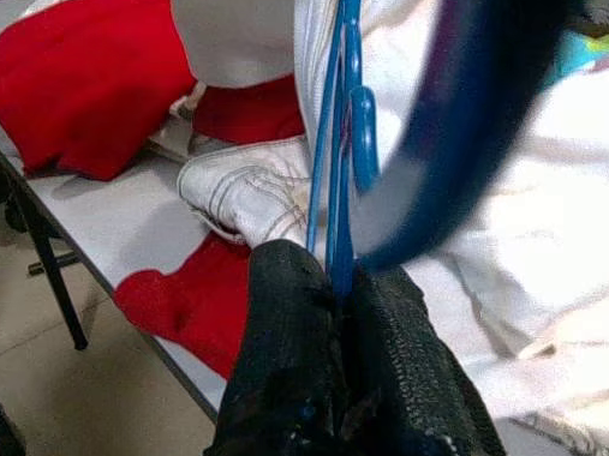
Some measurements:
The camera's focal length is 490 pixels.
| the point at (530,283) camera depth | 20.0 centimeters |
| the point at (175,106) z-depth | 38.2 centimeters |
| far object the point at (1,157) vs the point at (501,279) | the point at (1,157) |
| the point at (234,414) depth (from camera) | 6.1 centimeters |
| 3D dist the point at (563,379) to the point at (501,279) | 5.0 centimeters |
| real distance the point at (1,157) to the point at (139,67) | 14.2 centimeters |
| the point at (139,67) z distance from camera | 39.2 centimeters |
